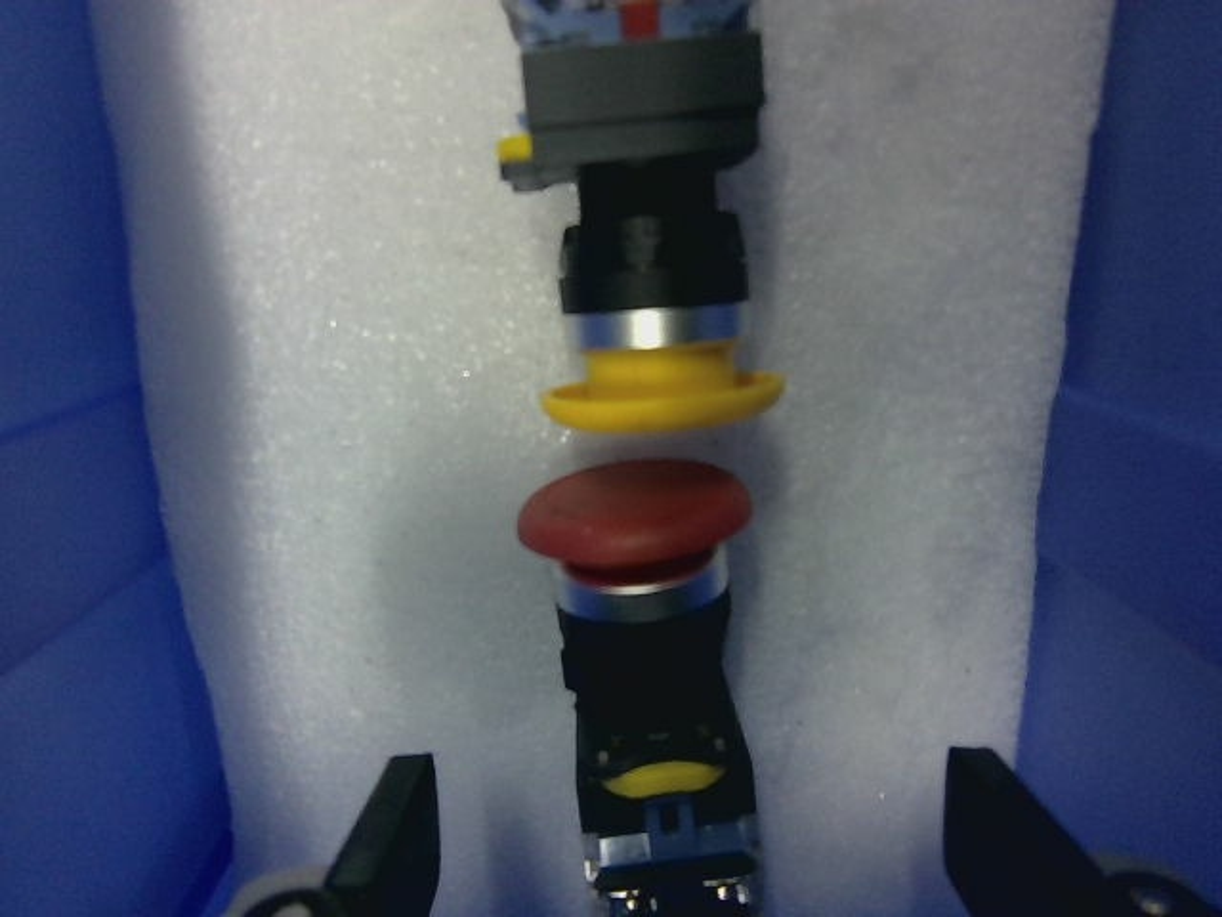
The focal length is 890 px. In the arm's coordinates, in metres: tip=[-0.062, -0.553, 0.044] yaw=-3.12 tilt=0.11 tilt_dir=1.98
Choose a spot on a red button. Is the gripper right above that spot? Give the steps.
Red button: pixel (636, 520)
Going straight down, the gripper lands at: (684, 779)
Offset right in the image ≈ -0.009 m
Offset up in the image ≈ 0.052 m
Image right, in the arm's axes = (cos(yaw), sin(yaw)) = (cos(-3.12), sin(-3.12)) = (-1.000, -0.022)
Image up, in the arm's axes = (-sin(yaw), cos(yaw)) = (0.022, -1.000)
Move = offset right × image right + offset up × image up = -0.009 × (-1.000, -0.022) + 0.052 × (0.022, -1.000) = (0.010, -0.052) m
Target = tip + move = (-0.062, -0.553) + (0.010, -0.052) = (-0.052, -0.605) m
Distance to move = √(0.010² + (-0.052)²) = 0.053 m
Lined up (within 0.02 m)? 0.053 ≥ 0.02, so no
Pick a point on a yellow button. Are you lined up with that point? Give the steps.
Yellow button: pixel (663, 396)
Going straight down, the gripper lands at: (684, 779)
Offset right in the image ≈ -0.004 m
Offset up in the image ≈ 0.071 m
Image right, in the arm's axes = (cos(yaw), sin(yaw)) = (cos(-3.12), sin(-3.12)) = (-1.000, -0.022)
Image up, in the arm's axes = (-sin(yaw), cos(yaw)) = (0.022, -1.000)
Move = offset right × image right + offset up × image up = -0.004 × (-1.000, -0.022) + 0.071 × (0.022, -1.000) = (0.006, -0.071) m
Target = tip + move = (-0.062, -0.553) + (0.006, -0.071) = (-0.056, -0.624) m
Distance to move = √(0.006² + (-0.071)²) = 0.071 m
Lined up (within 0.02 m)? 0.071 ≥ 0.02, so no
